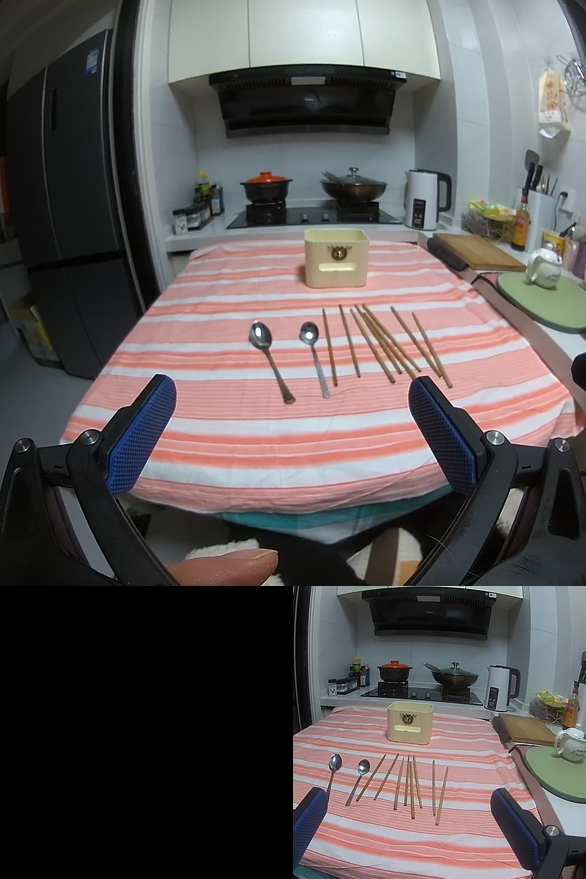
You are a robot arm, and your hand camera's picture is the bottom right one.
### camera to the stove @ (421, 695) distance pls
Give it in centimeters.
The picture puts the stove @ (421, 695) at a depth of 125.9 cm.

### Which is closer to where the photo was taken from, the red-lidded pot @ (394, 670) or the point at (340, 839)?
Of the red-lidded pot @ (394, 670) and the point at (340, 839), the lower depth value goes to the point at (340, 839).

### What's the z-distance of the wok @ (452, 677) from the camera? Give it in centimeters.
The depth of the wok @ (452, 677) is 117.9 cm.

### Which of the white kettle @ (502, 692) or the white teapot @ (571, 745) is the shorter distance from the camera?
Comparing the white kettle @ (502, 692) and the white teapot @ (571, 745), the smaller distance from the camera belongs to the white teapot.

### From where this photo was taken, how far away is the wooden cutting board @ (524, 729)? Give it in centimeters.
From the lens, the wooden cutting board @ (524, 729) is about 74.4 cm away.

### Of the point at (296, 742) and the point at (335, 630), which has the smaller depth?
The nearer to the camera, of the point at (296, 742) and the point at (335, 630), is the point at (296, 742).

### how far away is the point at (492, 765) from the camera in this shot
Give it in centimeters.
In this image, the depth of the point at (492, 765) is roughly 61.8 cm.

